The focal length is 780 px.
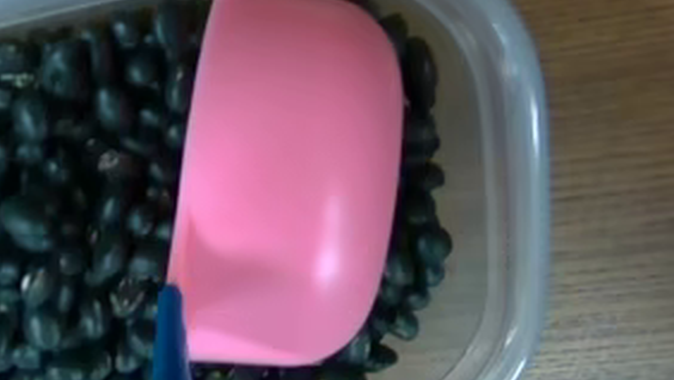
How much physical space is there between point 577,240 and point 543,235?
89mm

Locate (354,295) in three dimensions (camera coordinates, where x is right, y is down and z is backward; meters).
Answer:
(0.003, 0.019, -0.145)

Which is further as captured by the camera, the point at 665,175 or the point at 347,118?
the point at 665,175

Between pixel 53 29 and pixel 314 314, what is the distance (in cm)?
7.5

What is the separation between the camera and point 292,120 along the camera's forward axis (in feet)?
0.446

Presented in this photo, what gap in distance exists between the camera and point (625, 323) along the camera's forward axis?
261 millimetres

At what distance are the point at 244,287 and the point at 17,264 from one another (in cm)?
5.2

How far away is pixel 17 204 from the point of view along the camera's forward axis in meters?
0.150

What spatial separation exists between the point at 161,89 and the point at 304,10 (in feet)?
0.117

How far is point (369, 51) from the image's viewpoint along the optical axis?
145 mm

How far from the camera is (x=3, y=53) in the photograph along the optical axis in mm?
143

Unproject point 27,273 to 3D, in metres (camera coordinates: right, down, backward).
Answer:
(-0.065, 0.018, -0.155)

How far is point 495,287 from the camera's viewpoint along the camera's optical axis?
171mm

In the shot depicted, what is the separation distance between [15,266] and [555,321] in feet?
0.561

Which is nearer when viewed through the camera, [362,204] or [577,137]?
[362,204]

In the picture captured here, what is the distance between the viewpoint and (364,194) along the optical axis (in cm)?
14.0

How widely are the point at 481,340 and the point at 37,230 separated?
0.098m

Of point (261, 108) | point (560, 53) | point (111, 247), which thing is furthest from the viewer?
point (560, 53)

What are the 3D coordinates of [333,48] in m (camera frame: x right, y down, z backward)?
(-0.001, -0.025, -0.141)

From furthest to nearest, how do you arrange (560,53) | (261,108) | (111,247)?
(560,53) → (111,247) → (261,108)

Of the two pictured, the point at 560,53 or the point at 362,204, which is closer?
the point at 362,204

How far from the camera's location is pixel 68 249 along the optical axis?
6.17 inches

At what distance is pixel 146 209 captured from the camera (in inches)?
6.32
